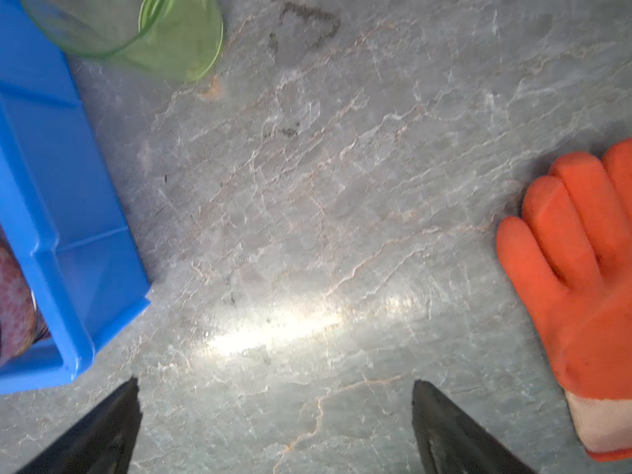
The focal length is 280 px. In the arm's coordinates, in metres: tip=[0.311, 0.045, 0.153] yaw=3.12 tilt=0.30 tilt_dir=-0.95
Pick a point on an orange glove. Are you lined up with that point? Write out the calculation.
Orange glove: pixel (595, 279)
Where the gripper would land: (302, 262)
Error right in the picture ≈ 0.189 m
Error up in the picture ≈ 0.007 m, after correcting for the viewing angle (in raw pixels, the point is below the landing spot)
Picture right, in the arm's axes = (cos(yaw), sin(yaw)) = (cos(3.12), sin(3.12)) = (-1.000, 0.022)
Picture up, in the arm's axes = (-sin(yaw), cos(yaw)) = (-0.022, -1.000)
Move = error right × picture right + error up × picture up = 0.189 × (-1.000, 0.022) + 0.007 × (-0.022, -1.000) = (-0.189, -0.003) m
New position = tip + move = (0.311, 0.045) + (-0.189, -0.003) = (0.122, 0.042) m
Distance to move = √((-0.189)² + (-0.003)²) = 0.189 m
Lined up (within 0.02 m)? 0.189 ≥ 0.02, so no
